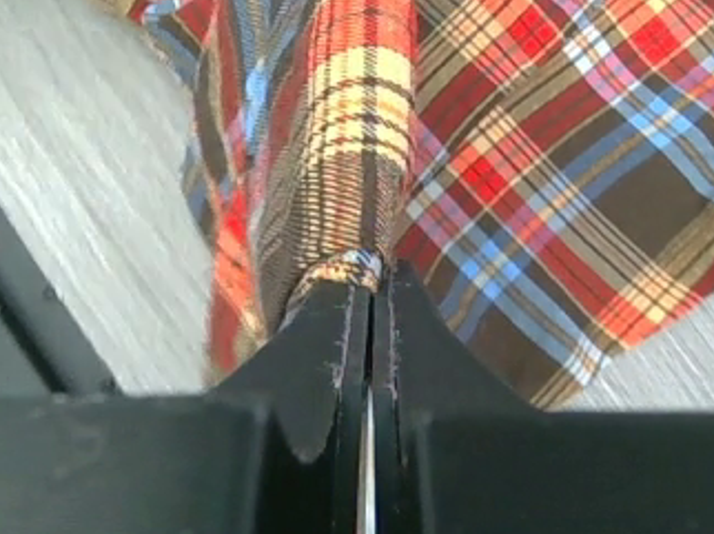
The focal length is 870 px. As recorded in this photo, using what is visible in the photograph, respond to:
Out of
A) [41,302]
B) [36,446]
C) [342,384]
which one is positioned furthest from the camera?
[41,302]

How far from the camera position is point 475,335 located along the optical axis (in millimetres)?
400

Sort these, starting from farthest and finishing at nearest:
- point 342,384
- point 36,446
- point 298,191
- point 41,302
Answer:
1. point 41,302
2. point 298,191
3. point 342,384
4. point 36,446

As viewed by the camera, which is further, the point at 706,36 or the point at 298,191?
the point at 706,36

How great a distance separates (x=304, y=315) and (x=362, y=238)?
2.3 centimetres

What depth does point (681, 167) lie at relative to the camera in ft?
1.339

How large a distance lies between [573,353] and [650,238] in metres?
0.066

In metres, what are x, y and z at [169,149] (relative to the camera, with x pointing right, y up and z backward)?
(-0.085, 0.054, -0.397)

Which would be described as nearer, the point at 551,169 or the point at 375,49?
the point at 375,49

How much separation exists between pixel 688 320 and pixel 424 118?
0.517ft

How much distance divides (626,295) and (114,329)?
0.768 feet

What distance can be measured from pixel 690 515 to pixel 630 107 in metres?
0.404

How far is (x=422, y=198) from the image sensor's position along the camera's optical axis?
0.401 m

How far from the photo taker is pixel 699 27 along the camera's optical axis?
41.0 centimetres

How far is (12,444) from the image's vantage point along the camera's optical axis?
3.5cm

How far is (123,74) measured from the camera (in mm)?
397

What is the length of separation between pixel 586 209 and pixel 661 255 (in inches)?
1.64

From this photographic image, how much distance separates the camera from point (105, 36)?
0.397 metres

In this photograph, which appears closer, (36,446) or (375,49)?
(36,446)

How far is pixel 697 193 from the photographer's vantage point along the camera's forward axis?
1.340ft

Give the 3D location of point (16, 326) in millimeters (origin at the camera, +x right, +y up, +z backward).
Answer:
(-149, -25, -392)

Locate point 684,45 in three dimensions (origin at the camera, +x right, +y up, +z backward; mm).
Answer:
(160, 108, -410)

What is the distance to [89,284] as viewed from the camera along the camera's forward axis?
39.4cm
